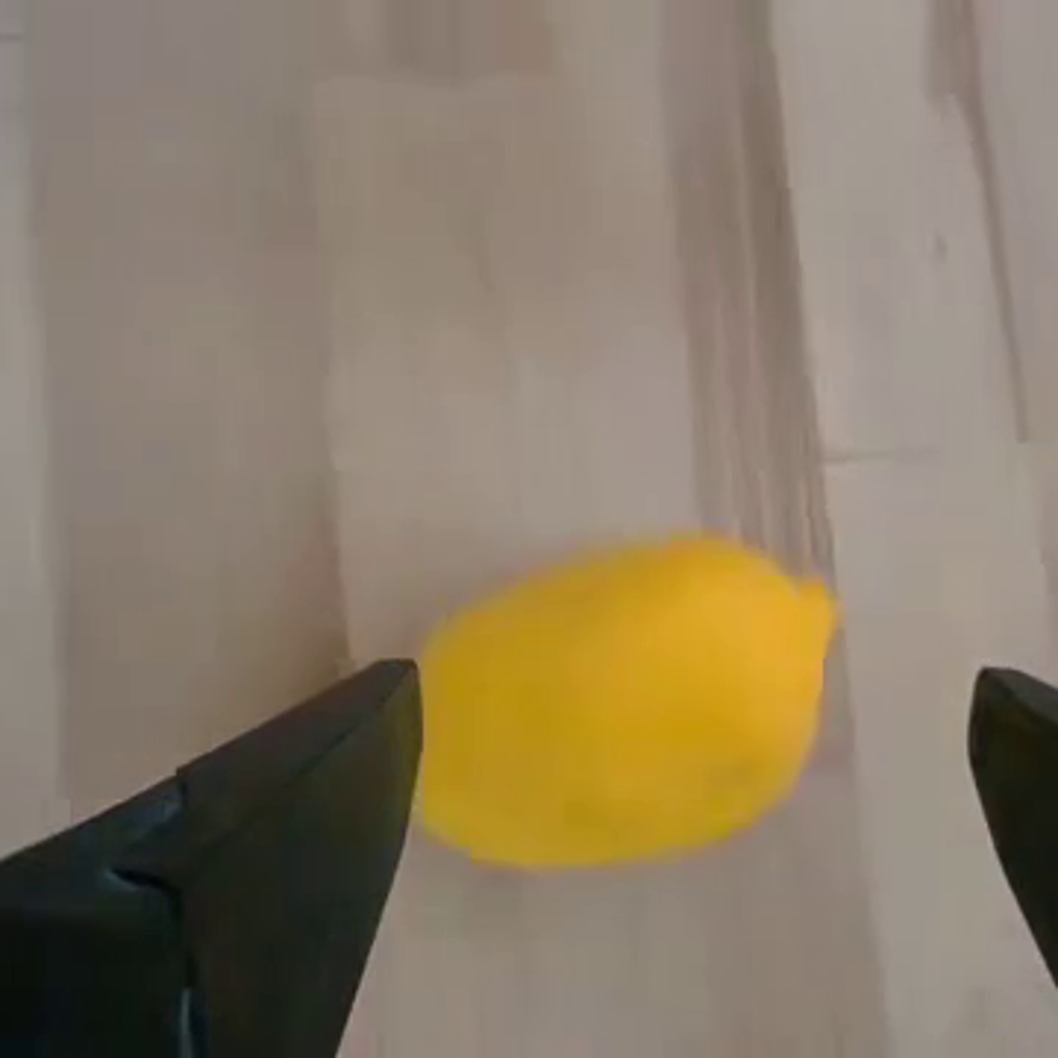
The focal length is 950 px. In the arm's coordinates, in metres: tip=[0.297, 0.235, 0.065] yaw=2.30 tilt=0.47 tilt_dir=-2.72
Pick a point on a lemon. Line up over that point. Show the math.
Lemon: at (618, 700)
Going straight down, the gripper lands at: (659, 679)
Error right in the image ≈ -0.005 m
Error up in the image ≈ -0.003 m
Image right, in the arm's axes = (cos(yaw), sin(yaw)) = (cos(2.30), sin(2.30)) = (-0.666, 0.746)
Image up, in the arm's axes = (-sin(yaw), cos(yaw)) = (-0.746, -0.666)
Move = error right × image right + error up × image up = -0.005 × (-0.666, 0.746) + (-0.003) × (-0.746, -0.666) = (0.006, -0.002) m
Goal = tip + move = (0.297, 0.235) + (0.006, -0.002) = (0.303, 0.233) m
Length of the move = √(0.006² + (-0.002)²) = 0.006 m
Lined up to begin with (within 0.02 m)? 0.006 < 0.02, so yes
